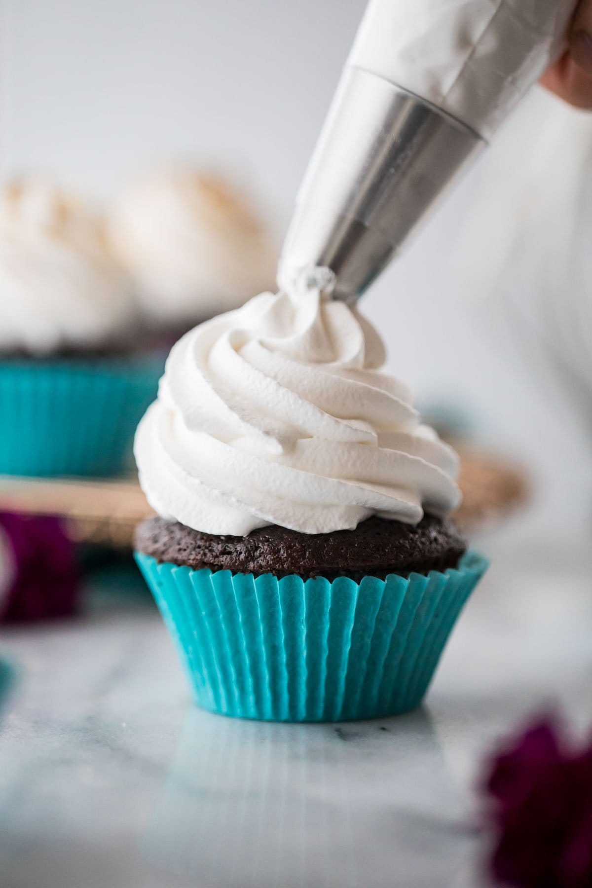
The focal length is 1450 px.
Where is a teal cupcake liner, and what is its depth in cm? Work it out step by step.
Location: (309, 638)
Endpoints: (173, 638), (447, 638)
Apparent size = 447 - 173 = 274 px
Physical size ~ 5.6 cm
Distance = focal length * physical size / apparent size = 1450 * 5.6 / 274 = 29.6 cm
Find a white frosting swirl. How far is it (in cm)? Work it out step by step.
Location: (287, 425)
Endpoints: (148, 408), (455, 454)
Apparent size = sqrt((455 - 148)**2 + (454 - 408)**2) = 310 px
Physical size ~ 6.3 cm
Distance = focal length * physical size / apparent size = 1450 * 6.3 / 310 = 29.5 cm
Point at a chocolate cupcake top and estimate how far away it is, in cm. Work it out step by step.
Location: (311, 550)
Endpoints: (137, 547), (462, 550)
Apparent size = sqrt((462 - 137)**2 + (550 - 547)**2) = 325 px
Physical size ~ 6.6 cm
Distance = focal length * physical size / apparent size = 1450 * 6.6 / 325 = 29.4 cm
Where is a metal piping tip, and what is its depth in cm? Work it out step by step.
Location: (373, 181)
Endpoints: (291, 279), (419, 99)
Apparent size = sqrt((419 - 291)**2 + (279 - 99)**2) = 221 px
Physical size ~ 4.5 cm
Distance = focal length * physical size / apparent size = 1450 * 4.5 / 221 = 29.5 cm
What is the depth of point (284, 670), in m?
0.296
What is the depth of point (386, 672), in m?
0.300
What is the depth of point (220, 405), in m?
0.293
